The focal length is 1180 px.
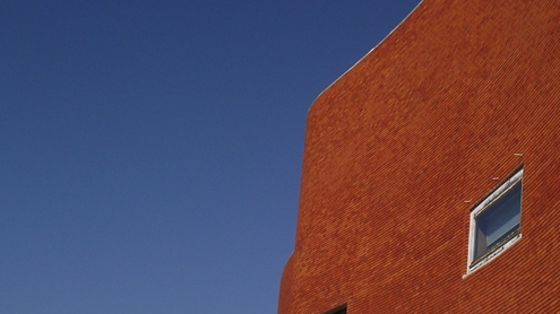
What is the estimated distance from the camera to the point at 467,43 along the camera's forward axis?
2156 centimetres

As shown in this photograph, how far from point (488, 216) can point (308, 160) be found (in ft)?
36.4

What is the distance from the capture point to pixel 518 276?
17522 mm

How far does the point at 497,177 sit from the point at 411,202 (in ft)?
13.4

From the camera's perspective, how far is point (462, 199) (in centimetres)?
2066

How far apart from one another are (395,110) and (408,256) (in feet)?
12.2

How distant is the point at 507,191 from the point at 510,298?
2.00 meters

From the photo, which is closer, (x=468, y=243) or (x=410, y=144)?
(x=468, y=243)

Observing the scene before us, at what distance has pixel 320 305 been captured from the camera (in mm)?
26963

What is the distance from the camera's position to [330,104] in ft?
96.5

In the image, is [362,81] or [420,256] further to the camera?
[362,81]

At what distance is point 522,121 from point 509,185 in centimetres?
107

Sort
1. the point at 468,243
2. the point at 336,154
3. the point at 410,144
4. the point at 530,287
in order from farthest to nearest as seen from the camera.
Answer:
1. the point at 336,154
2. the point at 410,144
3. the point at 468,243
4. the point at 530,287

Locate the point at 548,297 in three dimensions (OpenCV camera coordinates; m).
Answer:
(3.75, 1.97, 16.28)

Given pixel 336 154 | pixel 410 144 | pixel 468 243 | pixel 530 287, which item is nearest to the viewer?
pixel 530 287

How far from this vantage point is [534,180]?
17567mm

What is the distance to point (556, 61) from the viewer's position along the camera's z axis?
57.1 feet

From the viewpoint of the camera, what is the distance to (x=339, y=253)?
26515 millimetres

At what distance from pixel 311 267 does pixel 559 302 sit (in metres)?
12.7

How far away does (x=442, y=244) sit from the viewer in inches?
831

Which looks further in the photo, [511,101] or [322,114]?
[322,114]

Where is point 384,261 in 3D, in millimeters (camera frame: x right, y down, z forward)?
(2125, 2136, 23992)

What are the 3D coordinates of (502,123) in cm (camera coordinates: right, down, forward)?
(367, -55, 1932)
